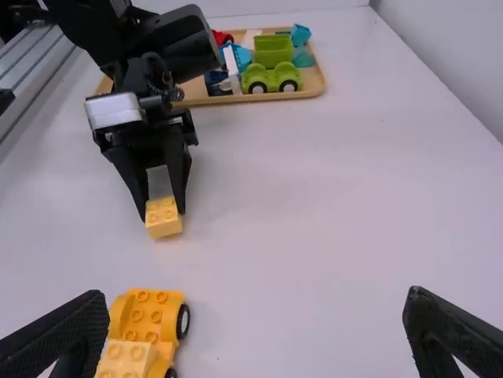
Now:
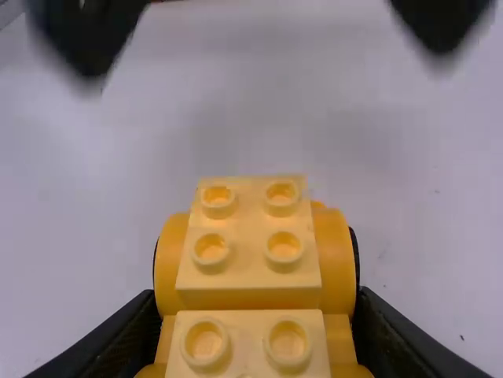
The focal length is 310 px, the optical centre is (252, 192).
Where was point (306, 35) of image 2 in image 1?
[221, 158]
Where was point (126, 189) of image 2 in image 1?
[96, 273]
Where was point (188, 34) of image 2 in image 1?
hidden
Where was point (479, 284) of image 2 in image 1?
[240, 336]
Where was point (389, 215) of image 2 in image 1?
[217, 299]
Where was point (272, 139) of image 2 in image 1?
[176, 246]
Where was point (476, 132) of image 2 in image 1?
[281, 250]
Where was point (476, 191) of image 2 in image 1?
[262, 288]
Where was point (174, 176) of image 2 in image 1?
[121, 266]
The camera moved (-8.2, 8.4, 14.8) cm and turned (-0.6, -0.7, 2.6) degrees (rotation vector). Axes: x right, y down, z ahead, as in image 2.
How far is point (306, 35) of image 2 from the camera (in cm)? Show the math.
Same point in image 1: (221, 158)
Lens distortion: small
With the camera's turn undone = (221, 158) rotated by (0.6, 0.7, -2.6) degrees = (223, 156)
Disparity in y = 156 - 35 = 121 px
Pixels from centre = 156 - 192 = -36 px
Depth = (focal length * move down - pixels from centre * move ahead) / disparity = (310 * 8.4 - (-36) * 14.8) / 121 = (2604 - (-532.8)) / 121 = 3136.8 / 121 = 25.9 cm
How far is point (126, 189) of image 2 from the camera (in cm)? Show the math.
Same point in image 1: (96, 273)
Lens distortion: small
With the camera's turn undone = (96, 273) rotated by (0.6, 0.7, -2.6) degrees = (105, 276)
Disparity in y = 276 - 189 = 87 px
Pixels from centre = 276 - 192 = 84 px
Depth = (focal length * move down - pixels from centre * move ahead) / disparity = (310 * 8.4 - 84 * 14.8) / 87 = (2604 - 1243.2) / 87 = 1360.8 / 87 = 15.6 cm
